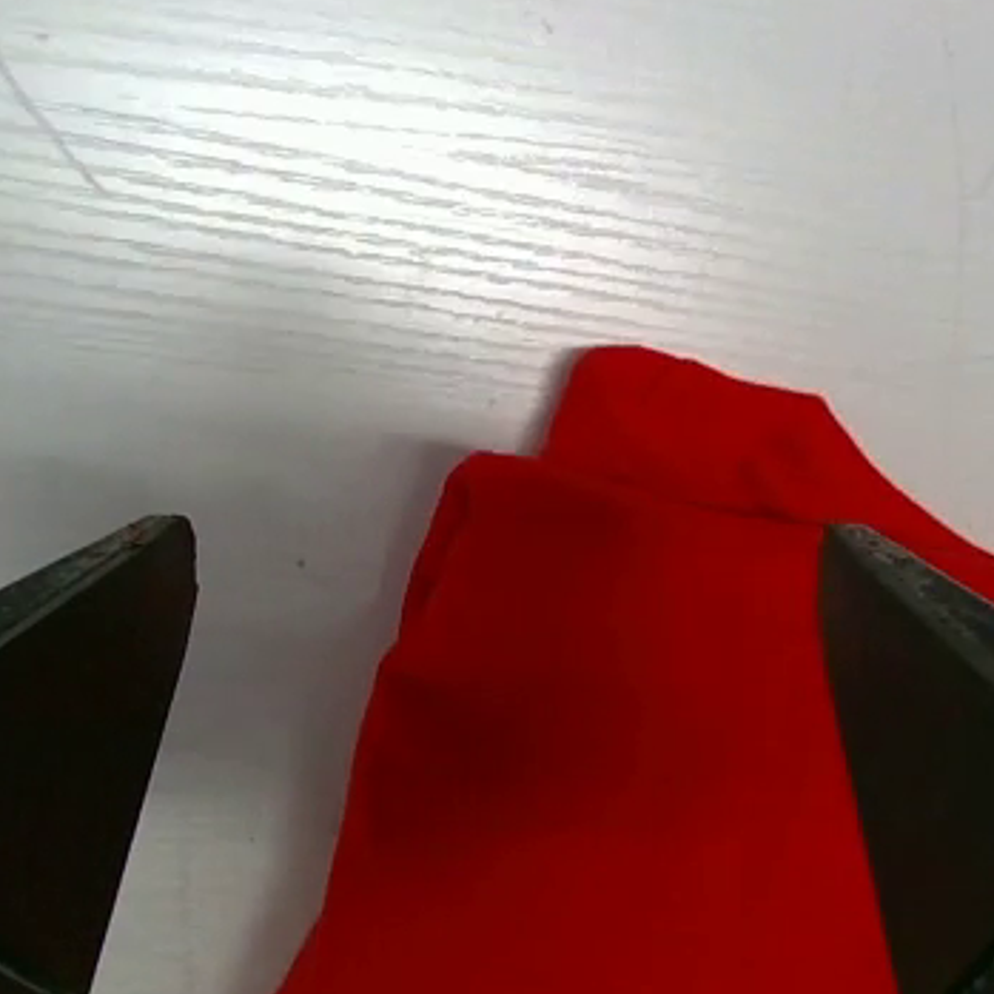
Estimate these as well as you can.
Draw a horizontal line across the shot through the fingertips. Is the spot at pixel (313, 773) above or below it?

below

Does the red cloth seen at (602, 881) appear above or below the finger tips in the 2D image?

below

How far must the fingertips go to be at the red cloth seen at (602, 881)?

roughly 13.8 cm

